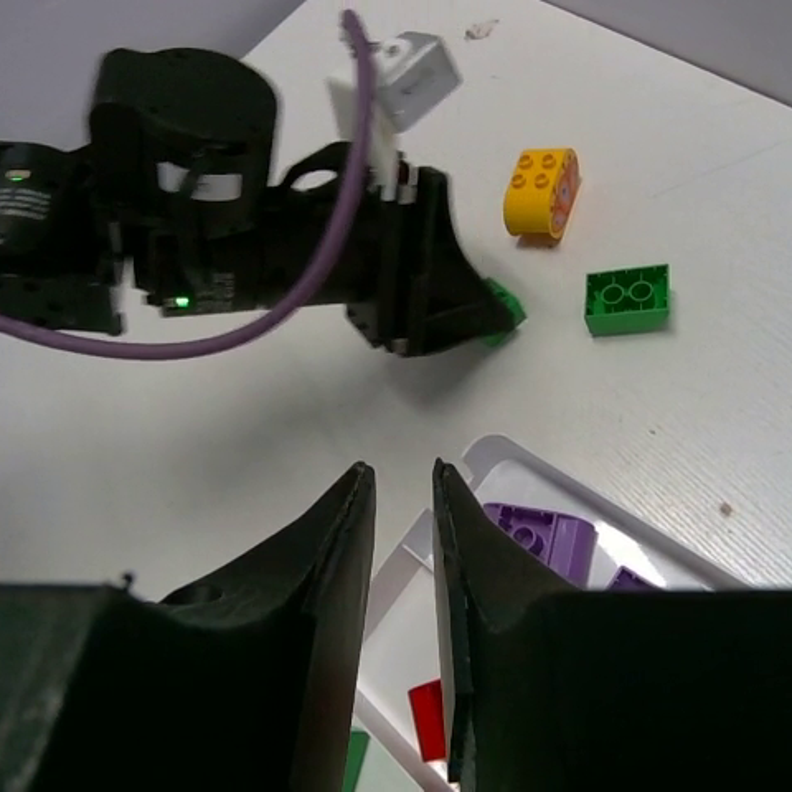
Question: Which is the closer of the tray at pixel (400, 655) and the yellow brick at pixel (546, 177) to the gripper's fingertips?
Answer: the tray

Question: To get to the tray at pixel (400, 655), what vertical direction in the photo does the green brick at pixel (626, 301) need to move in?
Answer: down

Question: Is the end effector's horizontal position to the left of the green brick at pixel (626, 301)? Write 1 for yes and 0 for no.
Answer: 1

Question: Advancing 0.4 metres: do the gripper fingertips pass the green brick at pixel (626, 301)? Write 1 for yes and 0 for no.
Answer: 1

